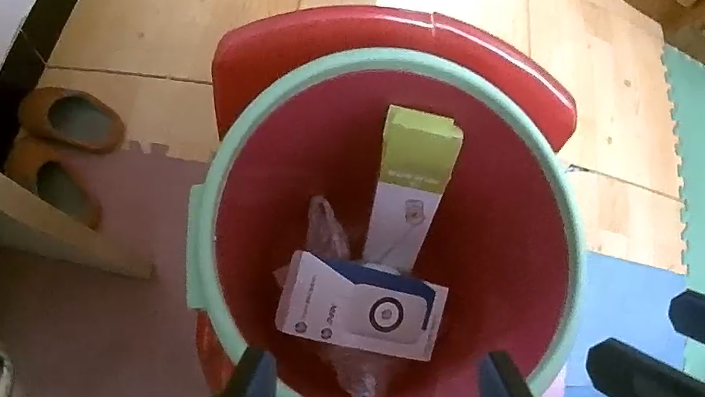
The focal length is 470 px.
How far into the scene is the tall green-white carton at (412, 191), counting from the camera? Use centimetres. About 35.7cm.
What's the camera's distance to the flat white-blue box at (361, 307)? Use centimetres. About 41.5cm.
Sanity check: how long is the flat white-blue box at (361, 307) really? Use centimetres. About 15.2cm.
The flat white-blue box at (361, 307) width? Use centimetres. About 7.9cm.
